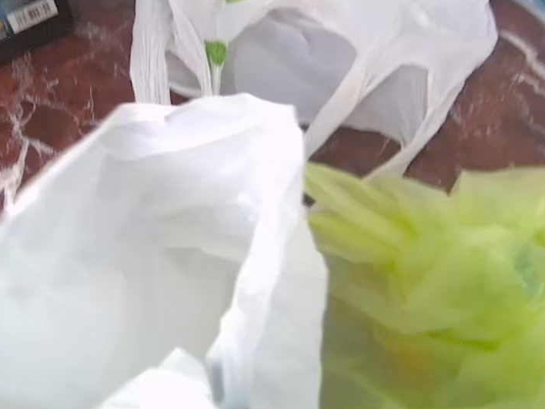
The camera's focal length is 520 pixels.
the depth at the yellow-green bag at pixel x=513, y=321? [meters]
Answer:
0.220 m
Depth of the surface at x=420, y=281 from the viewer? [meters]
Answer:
0.242 m
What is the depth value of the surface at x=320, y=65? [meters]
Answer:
0.430 m
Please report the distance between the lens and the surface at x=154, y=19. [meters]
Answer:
0.394 m
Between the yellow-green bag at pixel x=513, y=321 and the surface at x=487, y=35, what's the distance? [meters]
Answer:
0.284 m
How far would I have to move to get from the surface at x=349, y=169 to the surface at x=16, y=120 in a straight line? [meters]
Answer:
0.275 m
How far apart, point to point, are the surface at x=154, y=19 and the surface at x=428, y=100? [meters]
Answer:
0.220 m
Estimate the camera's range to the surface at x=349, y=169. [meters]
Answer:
0.401 m
